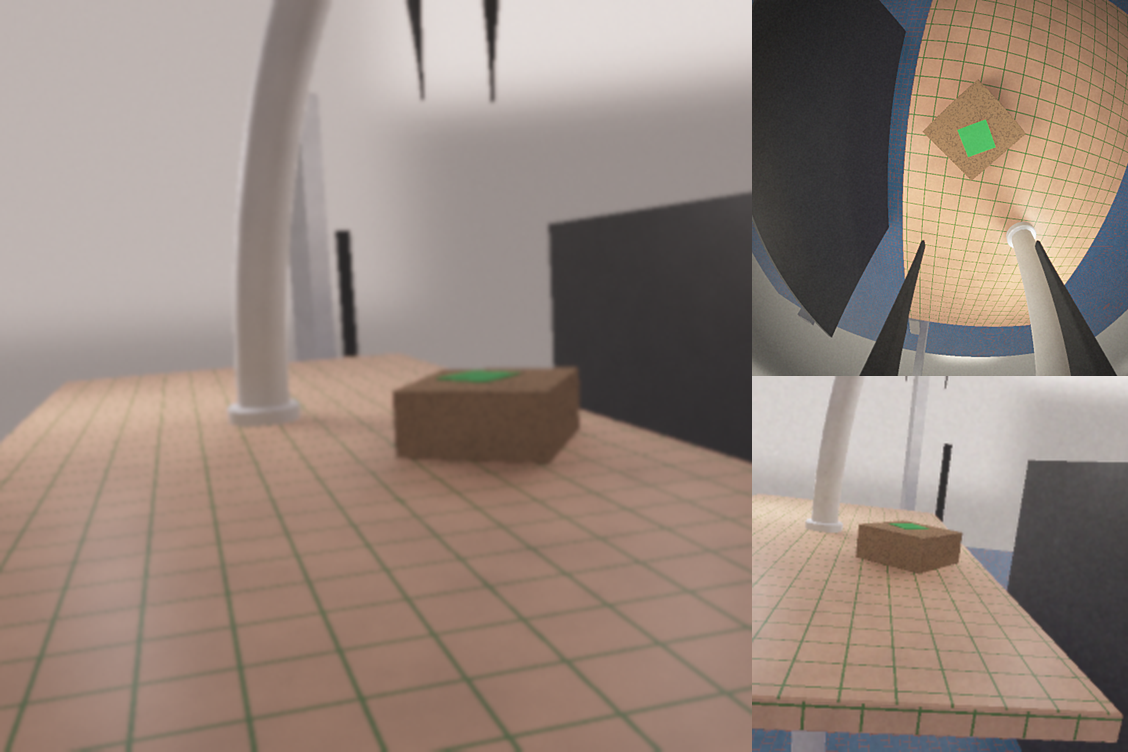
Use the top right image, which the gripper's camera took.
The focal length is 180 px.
How distant is the box located at column 969, row 114 from the tile located at column 976, row 138? (Unit: millimeters) Return JSON. -> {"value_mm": 49}
How distant is pixel column 859, row 13 from pixel column 1071, row 35? (Unit: millimeters) Return JSON. -> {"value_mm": 746}
How distant is pixel column 977, row 1 from pixel column 882, row 136? (Unit: millimeters) Return JSON. -> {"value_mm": 927}
How distant is pixel column 869, row 100 from pixel column 1093, row 93? (Unit: millimeters) Return JSON. -> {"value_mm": 923}
In this picture, how far from the camera is the tile located at column 976, row 138? (Unit: millimeters) Return JSON. -> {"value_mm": 348}
